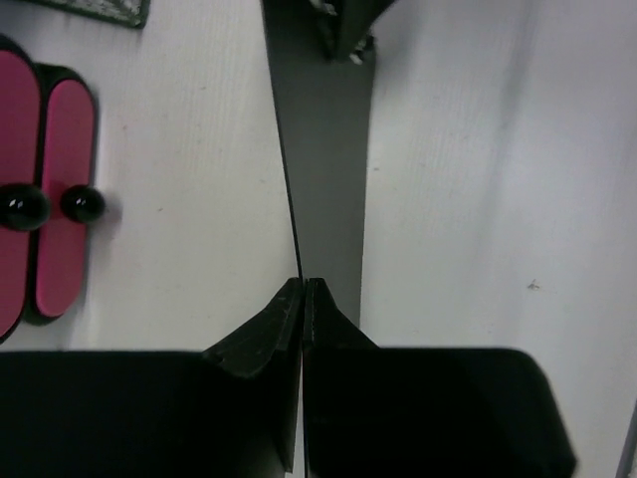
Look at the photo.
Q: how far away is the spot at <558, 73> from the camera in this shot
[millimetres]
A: Maybe 312 millimetres.
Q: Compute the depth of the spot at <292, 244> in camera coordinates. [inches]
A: 13.0 inches from the camera.
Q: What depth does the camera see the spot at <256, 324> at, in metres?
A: Somewhere near 0.097 metres.
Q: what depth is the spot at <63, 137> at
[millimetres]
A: About 276 millimetres from the camera.
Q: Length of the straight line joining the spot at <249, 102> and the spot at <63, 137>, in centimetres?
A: It's about 13.9 centimetres.
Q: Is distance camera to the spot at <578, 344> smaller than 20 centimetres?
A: no
